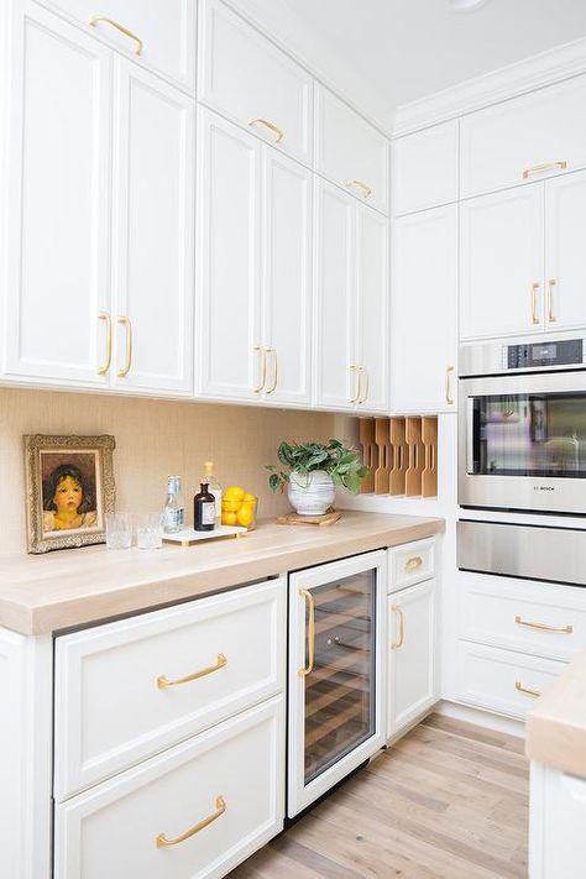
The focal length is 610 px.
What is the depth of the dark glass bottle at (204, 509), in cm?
198.5
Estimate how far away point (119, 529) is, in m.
1.80
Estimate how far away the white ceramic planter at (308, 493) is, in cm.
246.3
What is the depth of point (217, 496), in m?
2.09
